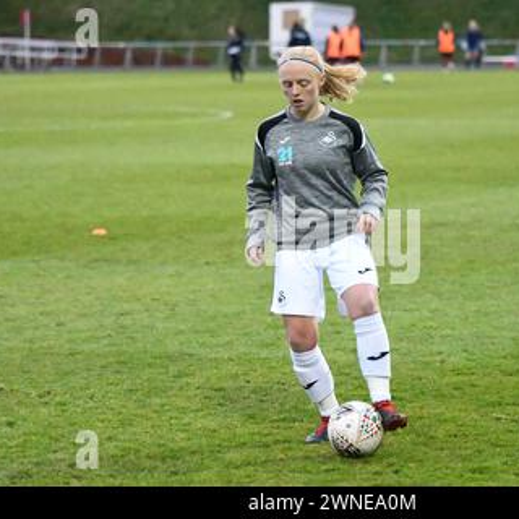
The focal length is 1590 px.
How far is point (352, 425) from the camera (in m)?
7.66
